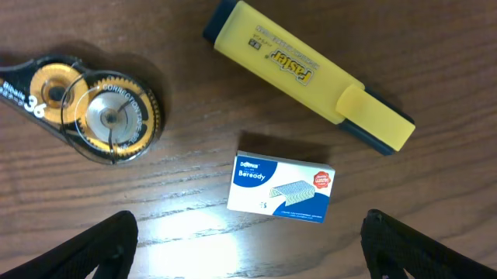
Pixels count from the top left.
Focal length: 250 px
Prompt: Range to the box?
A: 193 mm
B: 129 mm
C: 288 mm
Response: B

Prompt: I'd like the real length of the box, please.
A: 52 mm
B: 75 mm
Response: A

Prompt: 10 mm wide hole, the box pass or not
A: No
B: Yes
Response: A

